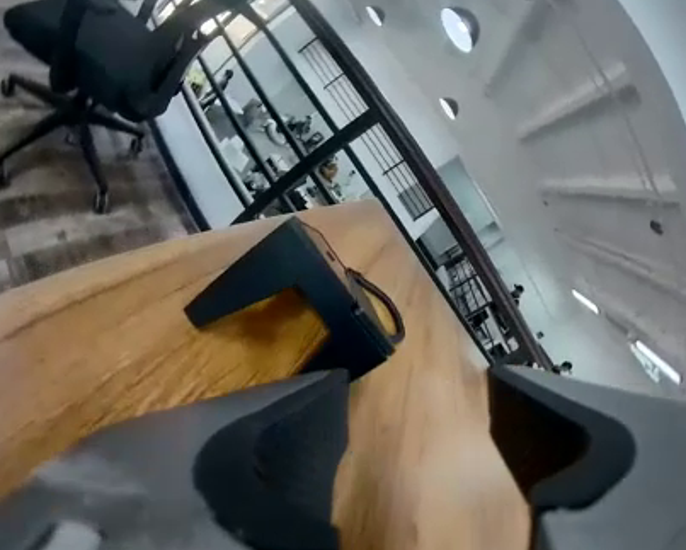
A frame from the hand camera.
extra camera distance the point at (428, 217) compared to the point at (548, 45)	3.73 m.
